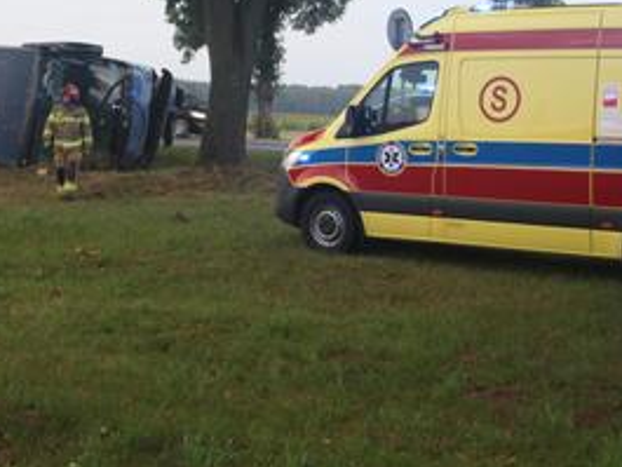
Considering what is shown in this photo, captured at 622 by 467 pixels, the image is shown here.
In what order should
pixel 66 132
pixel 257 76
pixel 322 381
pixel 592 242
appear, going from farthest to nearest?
pixel 257 76 → pixel 66 132 → pixel 592 242 → pixel 322 381

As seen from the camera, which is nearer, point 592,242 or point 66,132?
point 592,242

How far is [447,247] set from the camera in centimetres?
1123

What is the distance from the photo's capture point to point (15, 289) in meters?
8.18

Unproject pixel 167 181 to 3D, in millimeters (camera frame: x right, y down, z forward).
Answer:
(-2307, -832, 16771)

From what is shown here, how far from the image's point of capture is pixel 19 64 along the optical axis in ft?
61.4

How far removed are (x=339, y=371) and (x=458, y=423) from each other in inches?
40.0

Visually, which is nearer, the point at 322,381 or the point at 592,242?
the point at 322,381

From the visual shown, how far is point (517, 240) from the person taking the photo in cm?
976

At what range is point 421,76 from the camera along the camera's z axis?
10209 millimetres

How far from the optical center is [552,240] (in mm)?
9568

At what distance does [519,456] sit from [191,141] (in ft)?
91.8

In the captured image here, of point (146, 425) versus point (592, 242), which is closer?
point (146, 425)

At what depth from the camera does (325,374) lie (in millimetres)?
6062

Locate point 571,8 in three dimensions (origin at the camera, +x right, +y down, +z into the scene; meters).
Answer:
(2.26, -1.98, 9.38)

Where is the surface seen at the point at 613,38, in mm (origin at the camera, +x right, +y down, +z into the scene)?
(2539, -1654, 9102)

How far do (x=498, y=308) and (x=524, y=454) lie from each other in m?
3.35

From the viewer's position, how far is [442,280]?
9404mm

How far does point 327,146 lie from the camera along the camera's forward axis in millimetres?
10897

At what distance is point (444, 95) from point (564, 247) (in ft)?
5.86

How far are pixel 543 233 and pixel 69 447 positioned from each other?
236 inches

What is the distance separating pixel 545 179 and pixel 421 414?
464 centimetres

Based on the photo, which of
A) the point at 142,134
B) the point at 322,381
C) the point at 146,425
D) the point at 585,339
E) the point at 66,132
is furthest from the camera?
the point at 142,134
